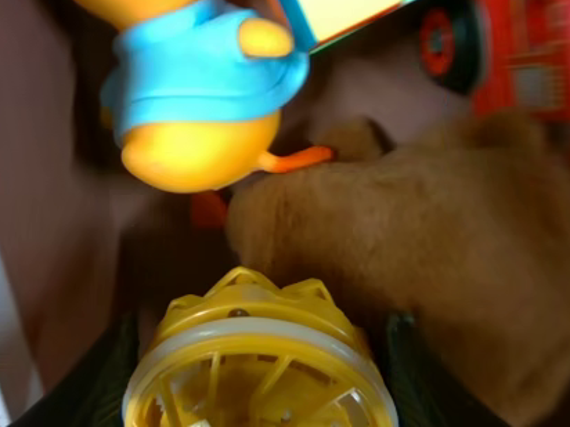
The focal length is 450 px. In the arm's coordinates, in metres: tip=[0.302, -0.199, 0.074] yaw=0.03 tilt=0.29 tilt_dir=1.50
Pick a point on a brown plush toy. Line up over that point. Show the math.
Brown plush toy: at (447, 228)
Spot straight below the gripper: (260, 338)
Offset right in the picture ~ 0.046 m
Offset up in the picture ~ 0.020 m
Picture right, in the arm's axes = (cos(yaw), sin(yaw)) = (cos(0.03), sin(0.03)) = (1.000, 0.030)
Picture up, in the arm's axes = (-sin(yaw), cos(yaw)) = (-0.030, 1.000)
Move = offset right * picture right + offset up * picture up = 0.046 * (1.000, 0.030) + 0.020 * (-0.030, 1.000) = (0.045, 0.021) m
New position = tip + move = (0.302, -0.199) + (0.045, 0.021) = (0.347, -0.178) m
Length of the move = sqrt(0.045**2 + 0.021**2) = 0.050 m
Lined up before moving (within 0.02 m)? 0.050 >= 0.02, so no
